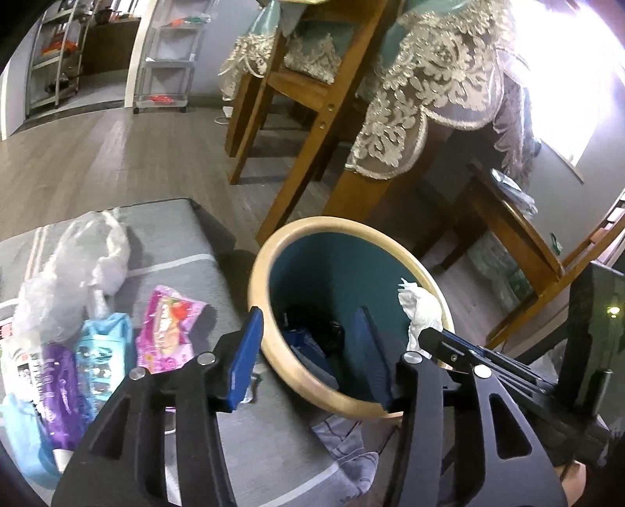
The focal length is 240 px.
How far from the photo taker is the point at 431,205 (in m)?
1.346

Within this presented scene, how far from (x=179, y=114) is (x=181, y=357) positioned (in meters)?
1.412

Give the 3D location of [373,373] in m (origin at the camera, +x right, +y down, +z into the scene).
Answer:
(0.025, 0.046, 0.084)

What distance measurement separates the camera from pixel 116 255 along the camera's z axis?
0.576ft

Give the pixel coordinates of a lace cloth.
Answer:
(430, 86)

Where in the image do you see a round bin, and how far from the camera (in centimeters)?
(270, 254), 24.0 centimeters

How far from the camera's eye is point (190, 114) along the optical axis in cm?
109.4

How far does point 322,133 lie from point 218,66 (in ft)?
4.248

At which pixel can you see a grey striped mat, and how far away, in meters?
(188, 242), 0.248 meters

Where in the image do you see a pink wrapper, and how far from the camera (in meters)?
(168, 328), 0.157 meters

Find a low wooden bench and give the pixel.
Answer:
(508, 218)

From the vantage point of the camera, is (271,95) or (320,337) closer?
(320,337)

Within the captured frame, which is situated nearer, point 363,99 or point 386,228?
point 363,99

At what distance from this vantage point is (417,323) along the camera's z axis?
6.98 inches

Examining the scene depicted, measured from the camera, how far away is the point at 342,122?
0.397m

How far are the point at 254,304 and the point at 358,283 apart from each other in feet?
0.759

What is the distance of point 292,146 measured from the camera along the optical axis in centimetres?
118.8

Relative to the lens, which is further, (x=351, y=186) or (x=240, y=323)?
(x=351, y=186)

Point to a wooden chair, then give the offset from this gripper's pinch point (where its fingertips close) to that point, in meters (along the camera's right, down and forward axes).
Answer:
(289, 94), offset (-0.045, -0.396, 0.319)

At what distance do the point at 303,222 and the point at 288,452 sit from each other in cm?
24.8

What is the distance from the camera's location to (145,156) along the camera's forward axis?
0.701m

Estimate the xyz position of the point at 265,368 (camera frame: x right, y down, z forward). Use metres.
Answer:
(-0.038, 0.098, 0.189)

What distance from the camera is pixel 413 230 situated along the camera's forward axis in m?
1.011
